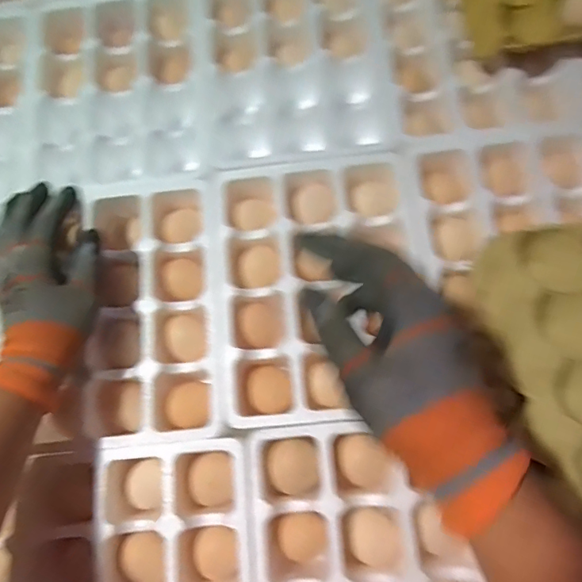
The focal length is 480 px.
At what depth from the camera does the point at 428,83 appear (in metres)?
0.481

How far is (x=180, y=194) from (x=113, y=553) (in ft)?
1.055

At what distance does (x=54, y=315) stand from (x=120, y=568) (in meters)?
0.218

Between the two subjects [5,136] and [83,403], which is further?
[5,136]

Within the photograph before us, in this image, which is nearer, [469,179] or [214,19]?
[469,179]

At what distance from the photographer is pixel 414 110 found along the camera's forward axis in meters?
0.474

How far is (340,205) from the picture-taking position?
44.8 centimetres

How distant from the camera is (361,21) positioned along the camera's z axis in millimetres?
509

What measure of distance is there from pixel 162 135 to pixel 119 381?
24.4cm

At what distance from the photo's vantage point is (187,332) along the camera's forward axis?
0.456 meters

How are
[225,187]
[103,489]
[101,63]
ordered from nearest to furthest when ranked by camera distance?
[103,489] → [225,187] → [101,63]

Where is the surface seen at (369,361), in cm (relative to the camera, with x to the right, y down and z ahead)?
(3.8, 3.5, 23.3)

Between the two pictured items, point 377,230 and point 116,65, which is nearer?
point 377,230

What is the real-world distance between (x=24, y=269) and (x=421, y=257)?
1.082ft

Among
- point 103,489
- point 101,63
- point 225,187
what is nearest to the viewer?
point 103,489

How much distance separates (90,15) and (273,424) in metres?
0.469

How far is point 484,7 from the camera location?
0.468m

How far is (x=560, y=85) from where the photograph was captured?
474 mm

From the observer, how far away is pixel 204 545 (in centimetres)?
40.3

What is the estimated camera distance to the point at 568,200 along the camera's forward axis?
0.442 metres

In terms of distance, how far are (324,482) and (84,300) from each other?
0.243 metres

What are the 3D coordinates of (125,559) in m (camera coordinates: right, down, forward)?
(-0.139, 0.225, 0.399)

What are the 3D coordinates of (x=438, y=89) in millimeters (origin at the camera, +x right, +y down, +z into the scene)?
(149, -203, 480)
